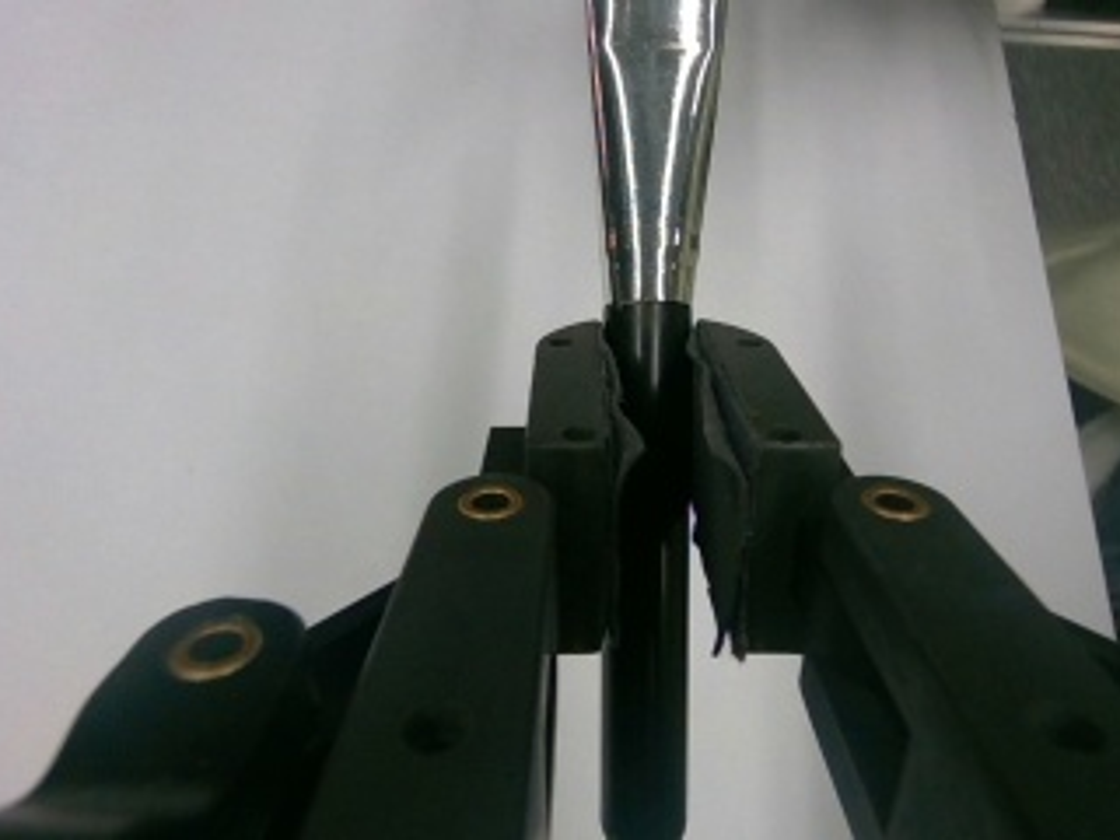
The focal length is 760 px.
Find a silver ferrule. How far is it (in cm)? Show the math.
Pixel: (652, 36)
Edge pixels: (600, 152), (708, 152)
Span in the image = 708 - 600 = 108 px
True span ~ 1.3 cm
Depth = focal length * true span / span in the image = 760 * 1.3 / 108 = 9.1 cm
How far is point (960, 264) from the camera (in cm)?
25.8
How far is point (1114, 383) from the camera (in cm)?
28.4
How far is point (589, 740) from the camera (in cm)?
20.5
